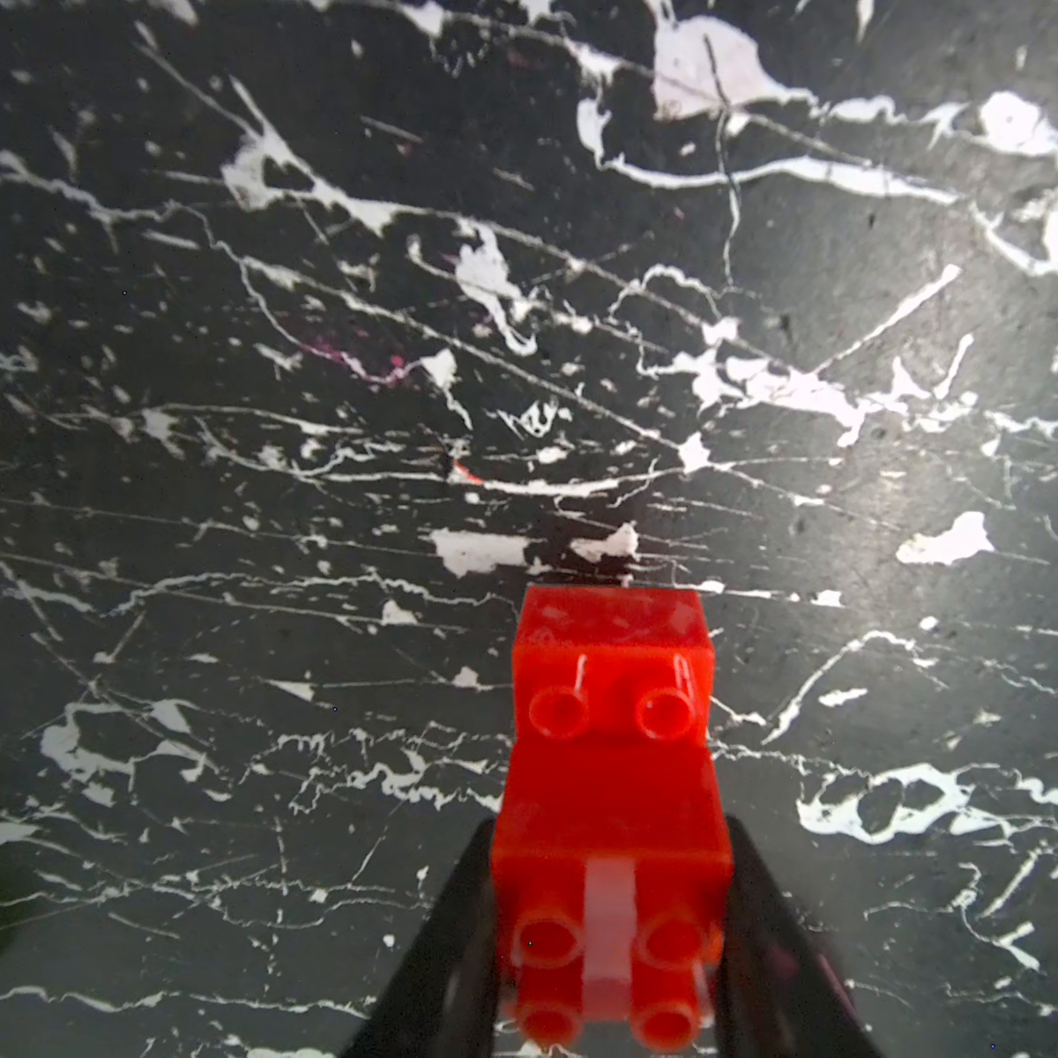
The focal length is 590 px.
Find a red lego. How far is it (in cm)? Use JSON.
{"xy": [609, 857], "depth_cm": 7.2}
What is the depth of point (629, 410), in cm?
11.3
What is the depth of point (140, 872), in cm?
15.8
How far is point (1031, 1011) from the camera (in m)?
0.181
